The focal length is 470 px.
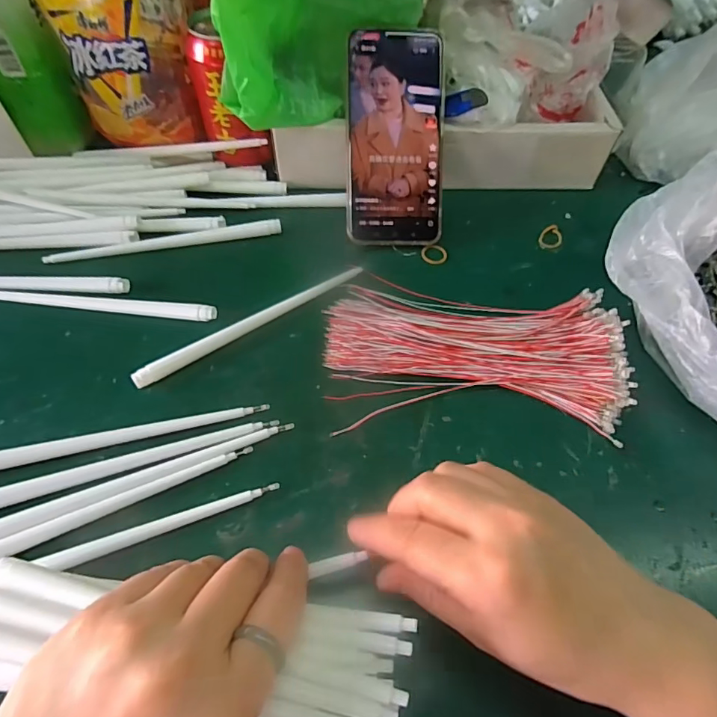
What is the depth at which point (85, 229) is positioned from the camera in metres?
0.379

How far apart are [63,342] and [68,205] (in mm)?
135

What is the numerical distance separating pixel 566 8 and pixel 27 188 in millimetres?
529

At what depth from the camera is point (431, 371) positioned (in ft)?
1.044

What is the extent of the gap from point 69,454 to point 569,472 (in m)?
0.303

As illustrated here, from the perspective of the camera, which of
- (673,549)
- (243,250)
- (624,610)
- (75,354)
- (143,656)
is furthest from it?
(243,250)

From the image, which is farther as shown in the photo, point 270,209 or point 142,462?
point 270,209

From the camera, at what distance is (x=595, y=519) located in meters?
0.275

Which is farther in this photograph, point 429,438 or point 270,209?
point 270,209

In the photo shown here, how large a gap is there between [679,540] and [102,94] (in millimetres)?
526

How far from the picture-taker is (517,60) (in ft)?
1.284

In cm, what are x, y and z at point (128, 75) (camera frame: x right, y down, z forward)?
(-18.1, -22.5, 37.2)

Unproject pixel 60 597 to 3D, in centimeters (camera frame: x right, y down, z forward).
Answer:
(-12.4, 9.9, 20.7)

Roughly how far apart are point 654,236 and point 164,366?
35.1 cm

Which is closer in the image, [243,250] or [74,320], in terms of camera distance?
[74,320]

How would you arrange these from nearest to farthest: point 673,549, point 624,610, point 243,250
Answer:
point 624,610 < point 673,549 < point 243,250

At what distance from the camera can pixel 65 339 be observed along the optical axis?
338 millimetres

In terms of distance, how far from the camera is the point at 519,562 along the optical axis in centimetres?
17.1

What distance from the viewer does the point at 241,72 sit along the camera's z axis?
1.060 ft

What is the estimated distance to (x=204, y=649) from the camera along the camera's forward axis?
0.505ft

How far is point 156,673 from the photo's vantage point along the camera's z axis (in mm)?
145

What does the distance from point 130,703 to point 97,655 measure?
20 millimetres

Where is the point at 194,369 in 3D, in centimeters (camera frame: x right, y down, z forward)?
(-11.1, 0.7, 32.6)
